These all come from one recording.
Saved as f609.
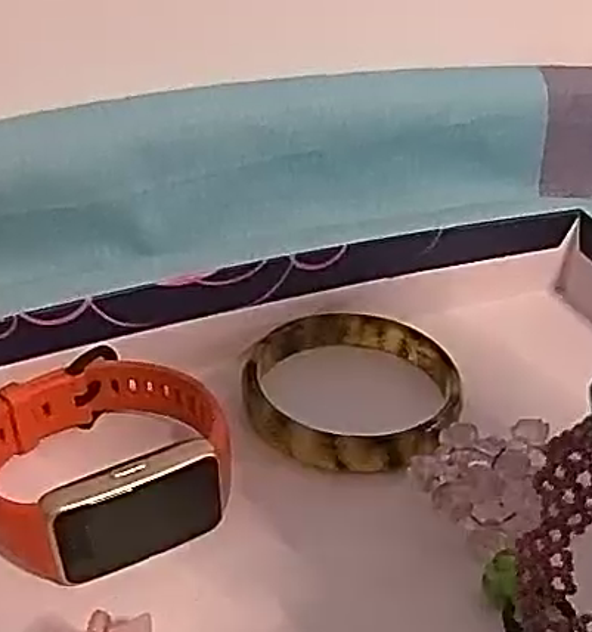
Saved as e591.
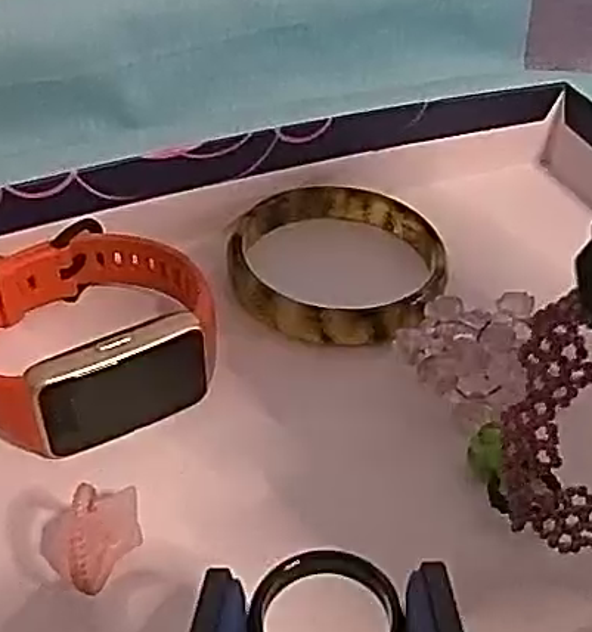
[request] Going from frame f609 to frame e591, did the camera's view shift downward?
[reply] yes
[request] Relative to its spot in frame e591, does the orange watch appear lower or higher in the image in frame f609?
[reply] lower
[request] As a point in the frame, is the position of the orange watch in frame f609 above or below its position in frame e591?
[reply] below
